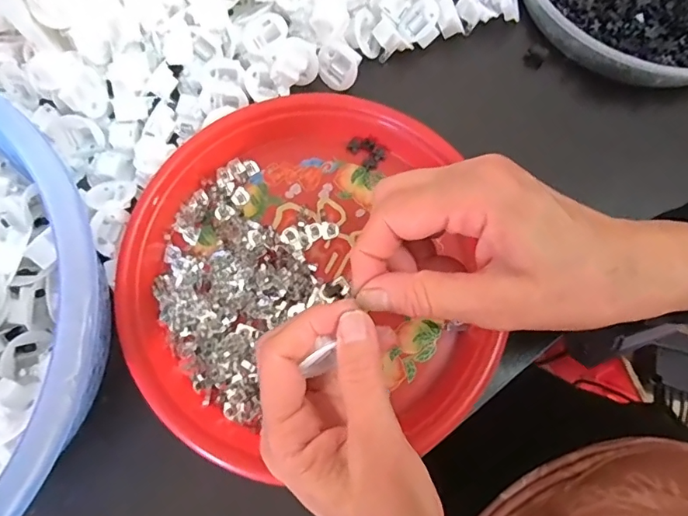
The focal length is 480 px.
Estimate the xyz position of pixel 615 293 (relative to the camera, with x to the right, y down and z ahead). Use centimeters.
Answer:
(10.7, 1.4, 18.9)

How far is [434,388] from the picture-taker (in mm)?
298

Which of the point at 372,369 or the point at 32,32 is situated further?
the point at 32,32

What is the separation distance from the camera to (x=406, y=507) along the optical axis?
191 mm

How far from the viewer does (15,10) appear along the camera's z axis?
0.308 metres

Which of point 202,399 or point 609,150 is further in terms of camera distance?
point 609,150

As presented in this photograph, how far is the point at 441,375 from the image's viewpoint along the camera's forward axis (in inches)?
11.80

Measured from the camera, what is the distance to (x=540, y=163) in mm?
408

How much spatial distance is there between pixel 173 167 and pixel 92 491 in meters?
0.216

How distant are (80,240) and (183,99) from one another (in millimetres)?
154

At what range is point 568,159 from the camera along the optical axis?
0.399 metres

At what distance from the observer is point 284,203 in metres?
0.337

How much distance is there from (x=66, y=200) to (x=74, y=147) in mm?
136

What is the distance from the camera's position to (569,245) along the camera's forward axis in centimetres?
18.6

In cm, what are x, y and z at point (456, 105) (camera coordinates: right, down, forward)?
(9.1, -12.3, 38.9)

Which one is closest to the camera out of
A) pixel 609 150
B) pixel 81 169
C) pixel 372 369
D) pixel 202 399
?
pixel 372 369

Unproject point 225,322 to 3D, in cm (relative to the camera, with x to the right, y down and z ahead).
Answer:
(-7.8, 4.2, 31.7)

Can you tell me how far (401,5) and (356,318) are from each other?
0.254 m

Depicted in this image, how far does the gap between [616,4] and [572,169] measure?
0.403ft

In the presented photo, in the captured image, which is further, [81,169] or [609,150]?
[609,150]

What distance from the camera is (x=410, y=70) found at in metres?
0.374

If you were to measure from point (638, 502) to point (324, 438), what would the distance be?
22.0 centimetres

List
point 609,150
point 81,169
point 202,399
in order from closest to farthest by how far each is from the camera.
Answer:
point 202,399
point 81,169
point 609,150
